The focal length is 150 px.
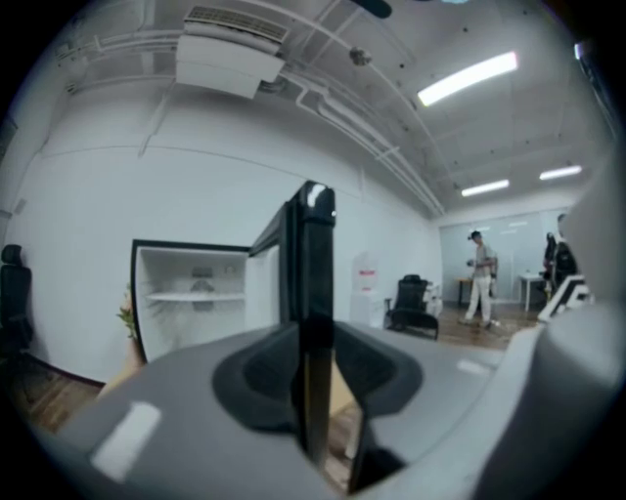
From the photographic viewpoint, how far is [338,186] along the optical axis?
6.195 ft

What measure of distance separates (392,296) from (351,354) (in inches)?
109.95

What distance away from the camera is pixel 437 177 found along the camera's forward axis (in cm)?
321.2

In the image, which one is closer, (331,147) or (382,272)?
(331,147)

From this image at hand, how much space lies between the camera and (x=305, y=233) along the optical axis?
0.374ft

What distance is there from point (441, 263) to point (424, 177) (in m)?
2.999

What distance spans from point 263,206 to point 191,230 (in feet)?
2.132

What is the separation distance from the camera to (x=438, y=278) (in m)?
4.007

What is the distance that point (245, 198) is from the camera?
3.967 ft

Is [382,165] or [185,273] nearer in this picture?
[185,273]

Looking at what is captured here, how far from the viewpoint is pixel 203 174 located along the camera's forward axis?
3.315ft

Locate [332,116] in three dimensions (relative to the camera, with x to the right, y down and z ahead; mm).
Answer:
(210, -1495, 1304)

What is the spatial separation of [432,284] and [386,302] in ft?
3.377

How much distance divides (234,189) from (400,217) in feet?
10.130

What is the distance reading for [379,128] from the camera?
155.9 cm

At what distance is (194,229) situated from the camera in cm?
95.7

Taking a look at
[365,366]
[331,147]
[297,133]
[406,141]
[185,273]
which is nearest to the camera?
[365,366]

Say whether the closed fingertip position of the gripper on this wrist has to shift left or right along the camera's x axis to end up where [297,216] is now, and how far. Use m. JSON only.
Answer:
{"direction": "left", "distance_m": 0.021}

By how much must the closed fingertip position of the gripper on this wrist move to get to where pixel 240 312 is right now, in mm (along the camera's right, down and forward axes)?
(-348, 236, 506)

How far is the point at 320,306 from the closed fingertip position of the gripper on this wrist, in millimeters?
10

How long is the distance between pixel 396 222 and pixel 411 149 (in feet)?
5.895

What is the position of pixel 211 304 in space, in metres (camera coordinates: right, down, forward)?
(-0.450, 0.241, 0.557)

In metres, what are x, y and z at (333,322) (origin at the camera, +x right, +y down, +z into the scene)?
(0.016, 0.059, 0.112)

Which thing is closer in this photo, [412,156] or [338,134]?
[338,134]

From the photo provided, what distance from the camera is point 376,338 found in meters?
0.077

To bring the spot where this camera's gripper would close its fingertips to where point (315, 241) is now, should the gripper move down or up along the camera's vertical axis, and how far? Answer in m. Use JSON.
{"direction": "up", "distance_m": 0.060}

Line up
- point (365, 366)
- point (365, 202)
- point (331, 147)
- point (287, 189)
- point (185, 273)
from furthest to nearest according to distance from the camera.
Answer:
point (365, 202) → point (331, 147) → point (287, 189) → point (185, 273) → point (365, 366)
